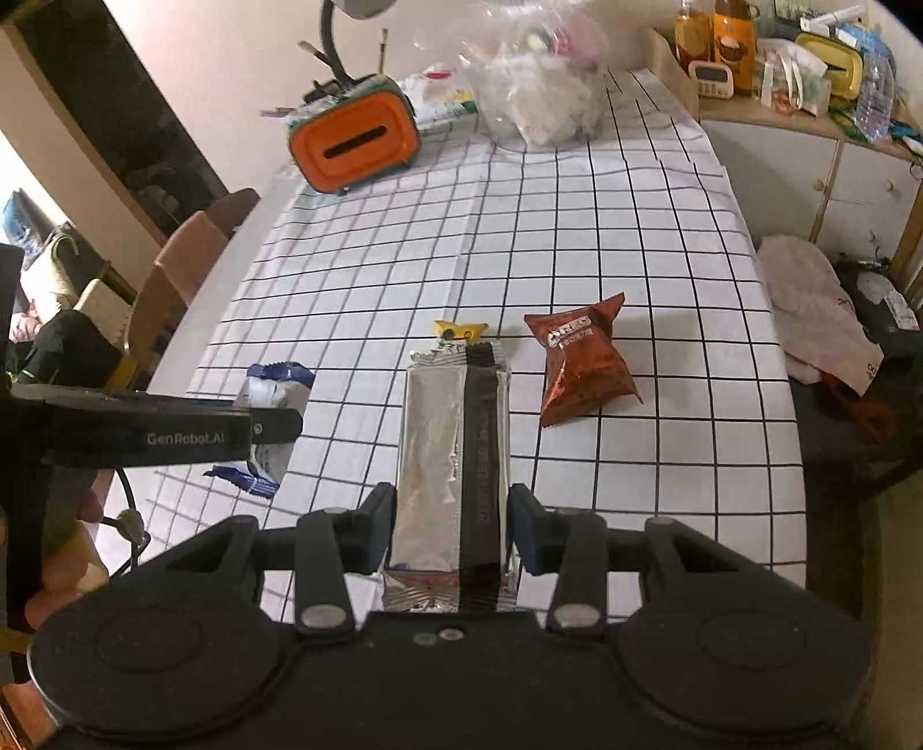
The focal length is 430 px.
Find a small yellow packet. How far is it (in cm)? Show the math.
Pixel: (453, 329)
Opposite edges: (434, 330), (482, 333)
Apparent size = sqrt((482 - 434)^2 + (333 - 330)^2) = 48 px
True size: about 4.4 cm
Depth = focal length * true size / apparent size = 430 * 4.4 / 48 = 39.4 cm
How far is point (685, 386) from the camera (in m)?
0.317
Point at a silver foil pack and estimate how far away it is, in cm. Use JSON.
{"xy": [450, 561], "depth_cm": 11.7}
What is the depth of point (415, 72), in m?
0.788
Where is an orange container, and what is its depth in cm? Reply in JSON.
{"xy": [363, 136], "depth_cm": 54.6}
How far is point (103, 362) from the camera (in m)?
1.398
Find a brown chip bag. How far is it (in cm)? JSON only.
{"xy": [584, 371], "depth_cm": 30.6}
